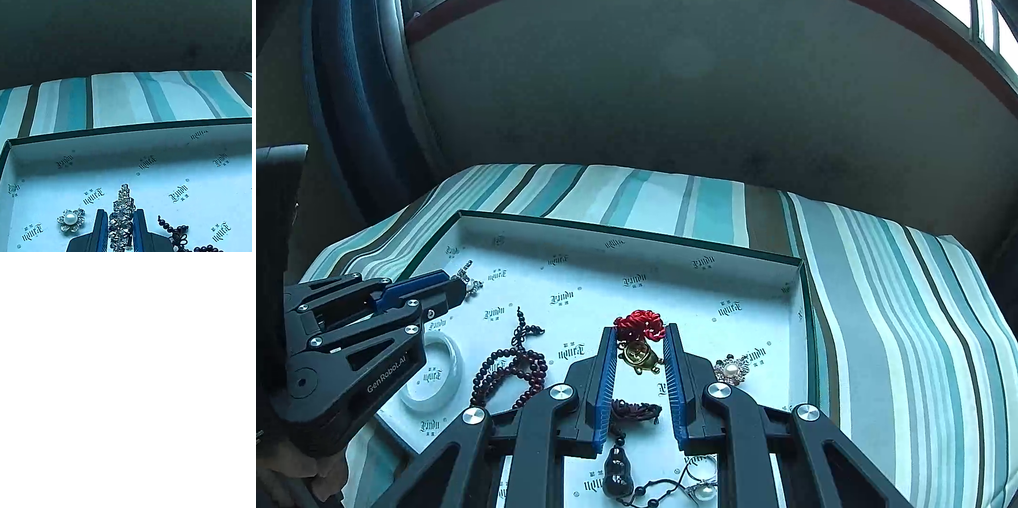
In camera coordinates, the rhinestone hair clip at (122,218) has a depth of 11.4 centimetres.
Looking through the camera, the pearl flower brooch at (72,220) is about 17.2 centimetres away.
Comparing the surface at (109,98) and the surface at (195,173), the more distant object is the surface at (109,98).
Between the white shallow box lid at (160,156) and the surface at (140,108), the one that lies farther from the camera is the surface at (140,108).
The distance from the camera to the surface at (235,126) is 21.9 centimetres.
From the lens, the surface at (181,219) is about 17.6 centimetres away.
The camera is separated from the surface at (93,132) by 20.8 centimetres.
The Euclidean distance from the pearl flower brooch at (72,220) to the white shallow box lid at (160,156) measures 10.0 centimetres.
